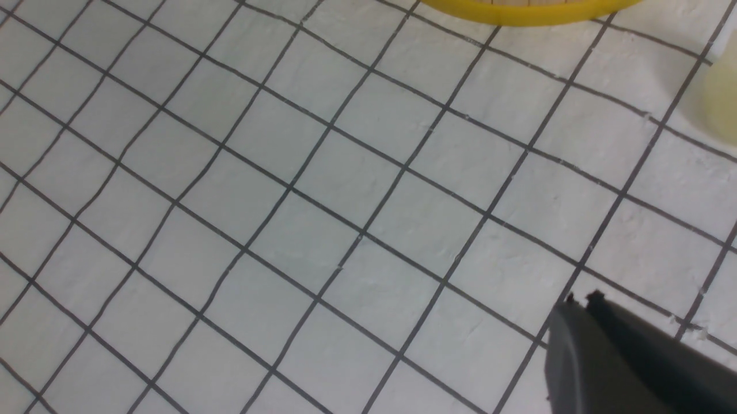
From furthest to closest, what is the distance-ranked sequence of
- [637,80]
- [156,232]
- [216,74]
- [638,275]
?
[216,74], [156,232], [637,80], [638,275]

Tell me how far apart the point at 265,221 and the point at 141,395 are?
0.105 m

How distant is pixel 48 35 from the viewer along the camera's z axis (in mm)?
343

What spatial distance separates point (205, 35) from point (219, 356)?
19.2cm

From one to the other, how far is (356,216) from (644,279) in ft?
0.455

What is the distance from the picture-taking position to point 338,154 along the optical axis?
28.2 cm

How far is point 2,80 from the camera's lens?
0.339m

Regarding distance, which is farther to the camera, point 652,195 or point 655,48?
point 655,48

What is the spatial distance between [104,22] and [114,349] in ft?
0.686

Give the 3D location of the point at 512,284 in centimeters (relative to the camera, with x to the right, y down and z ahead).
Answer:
(6.3, 3.2, 24.6)

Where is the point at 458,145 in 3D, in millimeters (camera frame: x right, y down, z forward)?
(41, -37, 272)

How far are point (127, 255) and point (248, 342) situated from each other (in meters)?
0.088

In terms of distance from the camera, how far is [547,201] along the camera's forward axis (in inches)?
10.05

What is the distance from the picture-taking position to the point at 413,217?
26.5cm

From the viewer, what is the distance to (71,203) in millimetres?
302

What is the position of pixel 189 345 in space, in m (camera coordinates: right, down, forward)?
(-0.096, 0.065, 0.265)

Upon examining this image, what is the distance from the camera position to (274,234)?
0.902ft

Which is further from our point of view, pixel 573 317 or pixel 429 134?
pixel 429 134

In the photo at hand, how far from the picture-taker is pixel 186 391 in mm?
259

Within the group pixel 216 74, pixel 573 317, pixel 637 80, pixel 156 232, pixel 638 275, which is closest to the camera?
pixel 573 317

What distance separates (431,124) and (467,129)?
0.019 m

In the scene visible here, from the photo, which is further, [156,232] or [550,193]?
[156,232]

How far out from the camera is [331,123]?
28.8 centimetres
